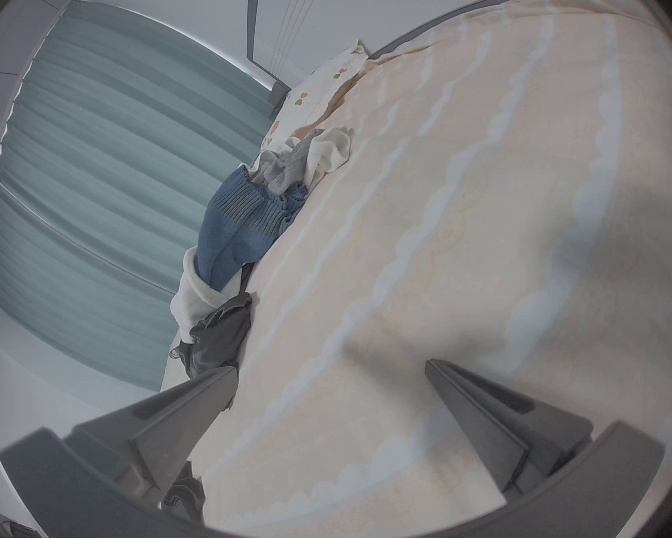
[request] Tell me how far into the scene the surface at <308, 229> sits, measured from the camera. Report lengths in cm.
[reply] 24.6
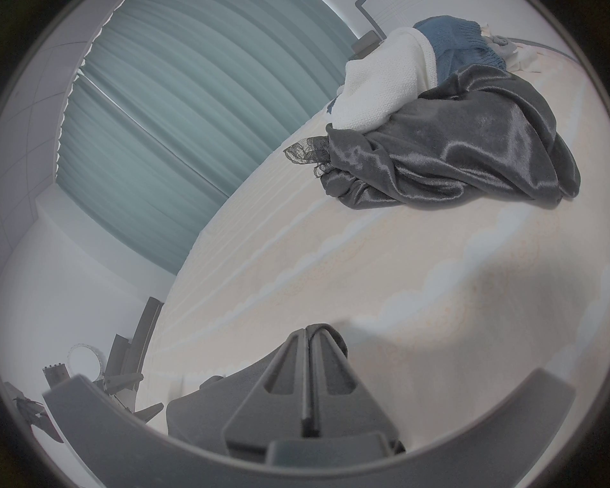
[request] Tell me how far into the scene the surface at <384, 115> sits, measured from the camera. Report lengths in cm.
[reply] 11.7
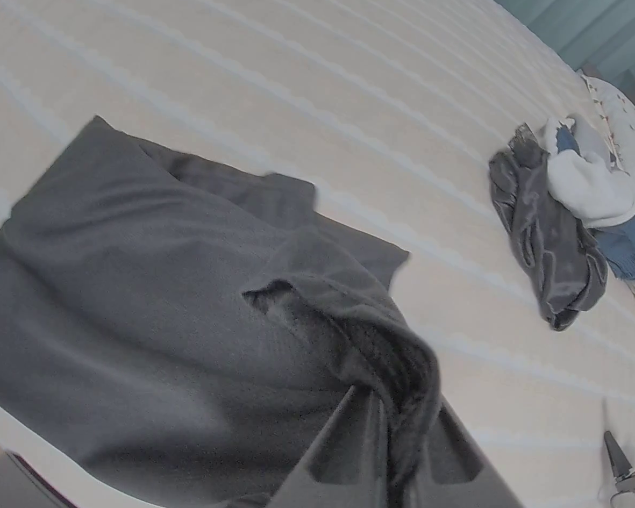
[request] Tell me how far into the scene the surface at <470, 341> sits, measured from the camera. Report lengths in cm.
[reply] 22.2
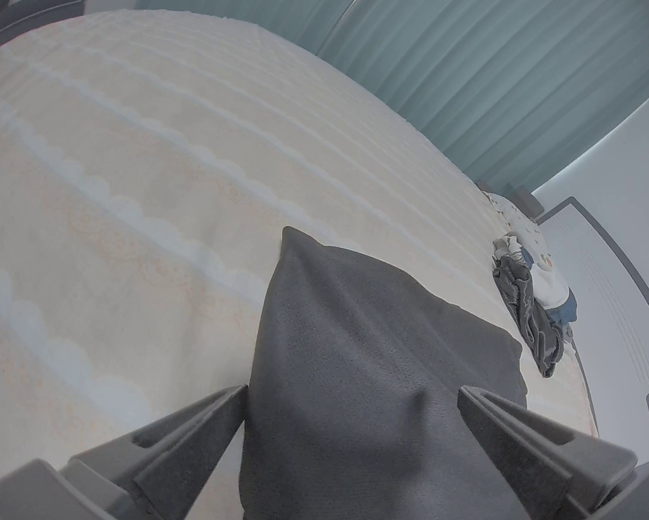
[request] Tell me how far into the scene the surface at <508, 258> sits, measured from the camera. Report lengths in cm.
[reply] 36.4
